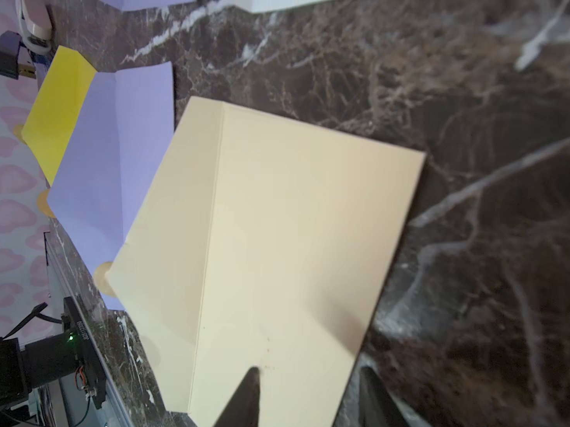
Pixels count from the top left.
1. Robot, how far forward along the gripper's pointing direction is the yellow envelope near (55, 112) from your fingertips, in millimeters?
274
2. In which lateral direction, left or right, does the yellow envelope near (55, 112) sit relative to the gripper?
left
